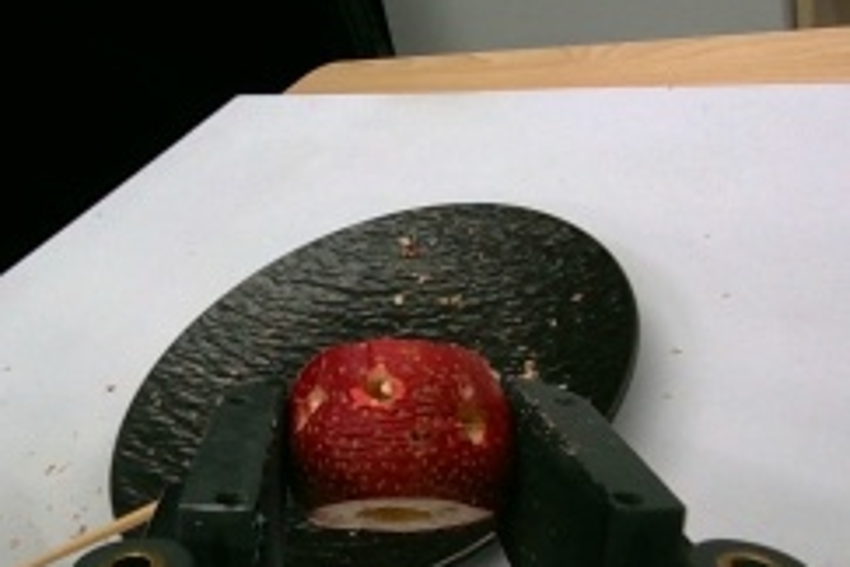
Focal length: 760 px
**Across, is the red hollowed fruit near 400,418 bigger than 1.2 centimeters?**
yes

**which one is more distant the red hollowed fruit near 400,418 or the black round plate
Reply in plain English.**
The black round plate, I'd say.

**How far is the black round plate near 484,278 located from the red hollowed fruit near 400,418? Use centimetres. Reply in plain English.**
24 centimeters or so.

